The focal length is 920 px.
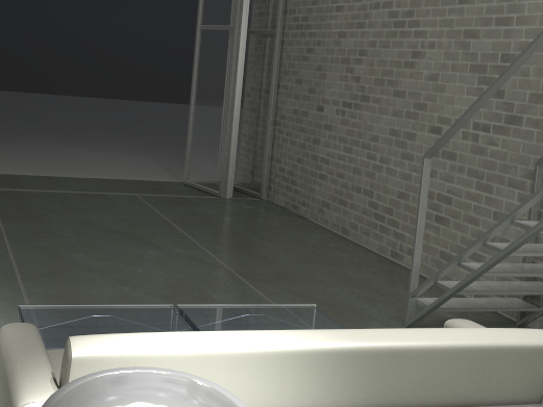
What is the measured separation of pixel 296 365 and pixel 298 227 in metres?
6.34

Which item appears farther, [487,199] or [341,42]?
[341,42]

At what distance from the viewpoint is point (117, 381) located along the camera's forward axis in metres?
1.96

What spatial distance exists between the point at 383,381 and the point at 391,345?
0.15 meters

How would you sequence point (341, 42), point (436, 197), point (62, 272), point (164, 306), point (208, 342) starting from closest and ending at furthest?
point (208, 342) → point (164, 306) → point (62, 272) → point (436, 197) → point (341, 42)

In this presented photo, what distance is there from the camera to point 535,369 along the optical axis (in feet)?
11.4

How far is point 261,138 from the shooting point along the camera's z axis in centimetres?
1119

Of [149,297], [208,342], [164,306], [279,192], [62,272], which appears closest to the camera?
[208,342]

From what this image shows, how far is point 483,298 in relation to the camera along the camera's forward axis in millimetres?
6209

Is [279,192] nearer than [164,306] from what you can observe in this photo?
No

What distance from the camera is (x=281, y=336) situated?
310 cm

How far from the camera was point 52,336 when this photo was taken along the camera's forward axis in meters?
4.33

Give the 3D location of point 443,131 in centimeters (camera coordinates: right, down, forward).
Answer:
(138, -58, 741)

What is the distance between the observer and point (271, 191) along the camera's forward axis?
11093mm

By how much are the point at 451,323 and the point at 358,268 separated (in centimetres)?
354

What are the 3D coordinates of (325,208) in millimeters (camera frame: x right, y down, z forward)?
(560, 52, 9561)

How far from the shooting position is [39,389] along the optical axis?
113 inches

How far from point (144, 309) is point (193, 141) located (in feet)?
22.5

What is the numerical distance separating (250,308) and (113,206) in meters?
4.80

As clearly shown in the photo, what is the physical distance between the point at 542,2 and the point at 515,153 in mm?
1056

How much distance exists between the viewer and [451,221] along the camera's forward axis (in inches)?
286

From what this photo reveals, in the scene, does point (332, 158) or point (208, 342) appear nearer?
point (208, 342)

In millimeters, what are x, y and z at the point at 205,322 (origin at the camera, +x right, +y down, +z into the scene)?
(-338, 611, 4802)
